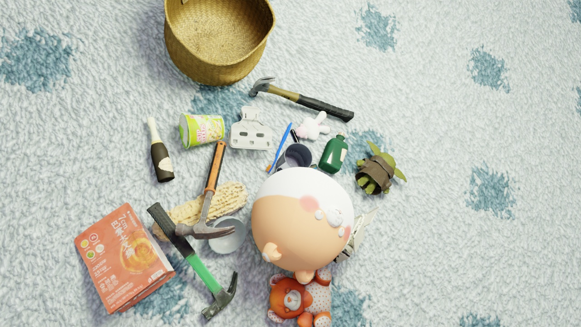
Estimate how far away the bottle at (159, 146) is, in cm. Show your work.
Edges: (149, 117), (167, 182)
Real span across the line of sight ≈ 18.4 cm
Span in pixels = √((167 − 149)² + (182 − 117)²) = 67 px
Focal length ≈ 420 px
Depth = focal length × real span / span in pixels = 420 × 18.4 / 67 = 115.3 cm
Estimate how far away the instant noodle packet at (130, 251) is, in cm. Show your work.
Edges: (96, 222), (145, 297)
Real span across the line of sight ≈ 21.7 cm
Span in pixels = √((145 − 96)² + (297 − 222)²) = 90 px
Depth = focal length × real span / span in pixels = 420 × 21.7 / 90 = 101.3 cm
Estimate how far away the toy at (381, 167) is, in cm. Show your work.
Edges: (366, 141), (405, 181)
Real span across the line of sight ≈ 17.5 cm
Span in pixels = √((405 − 366)² + (181 − 141)²) = 56 px
Depth = focal length × real span / span in pixels = 420 × 17.5 / 56 = 131.2 cm
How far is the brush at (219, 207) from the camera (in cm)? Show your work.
Edges: (153, 234), (246, 189)
Real span across the line of sight ≈ 27.6 cm
Span in pixels = √((246 − 153)² + (234 − 189)²) = 103 px
Depth = focal length × real span / span in pixels = 420 × 27.6 / 103 = 112.5 cm
